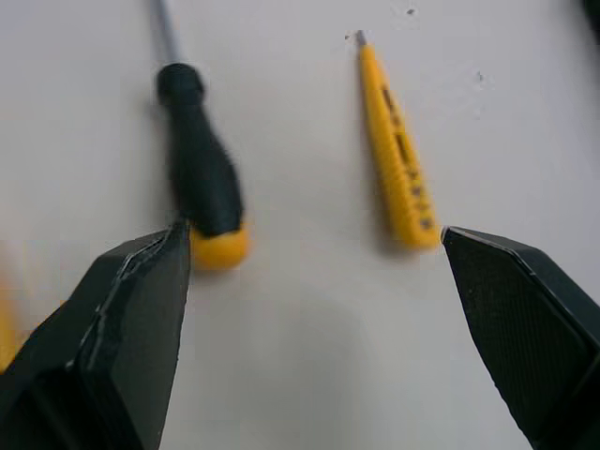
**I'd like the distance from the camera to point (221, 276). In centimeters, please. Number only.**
13.7

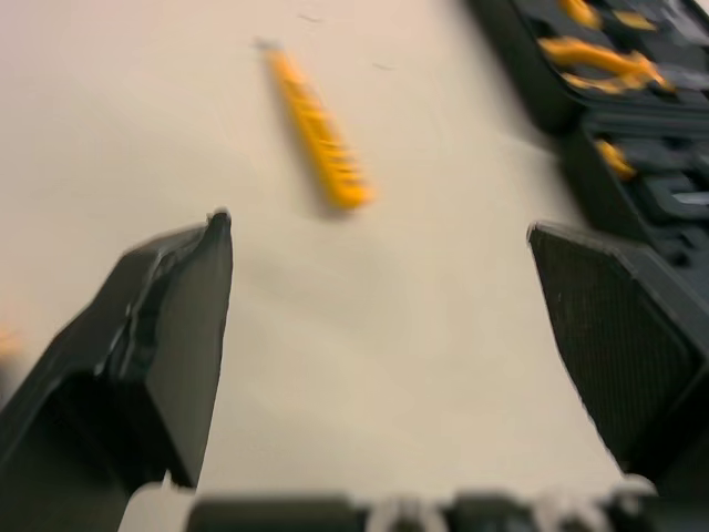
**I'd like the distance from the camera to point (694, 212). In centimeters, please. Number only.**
24.3

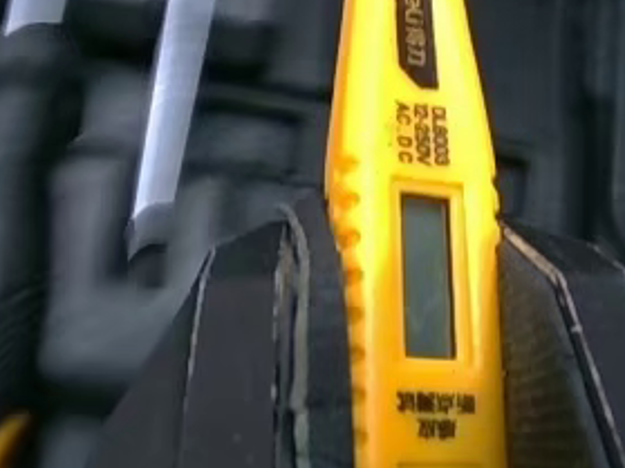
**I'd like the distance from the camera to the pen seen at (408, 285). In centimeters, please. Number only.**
8.1

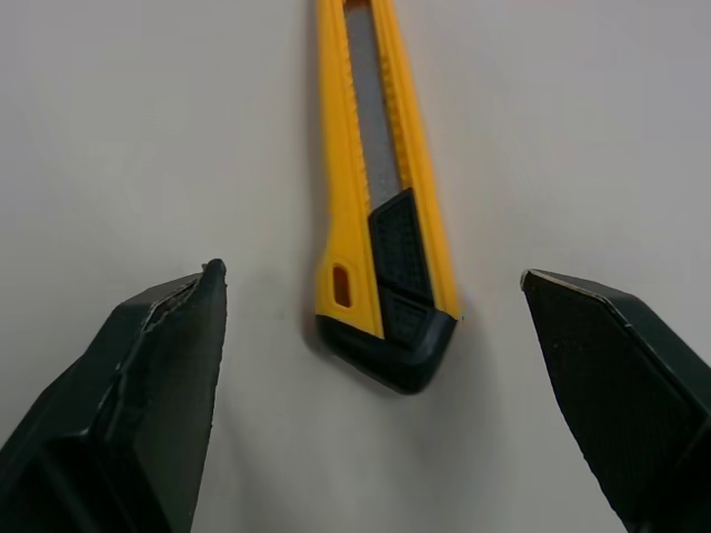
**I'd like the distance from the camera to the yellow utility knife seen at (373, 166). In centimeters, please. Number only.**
13.0

